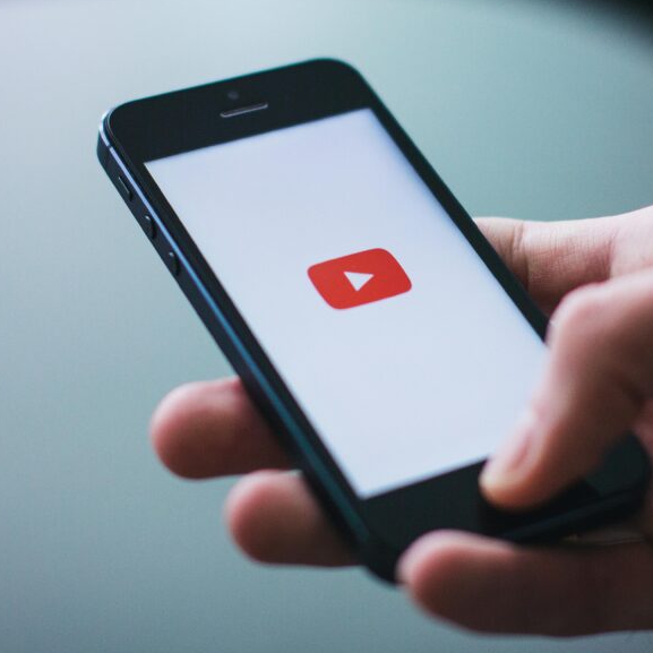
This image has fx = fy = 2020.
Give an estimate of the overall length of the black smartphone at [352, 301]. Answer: 0.119 m
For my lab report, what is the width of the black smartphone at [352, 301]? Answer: 0.058 m
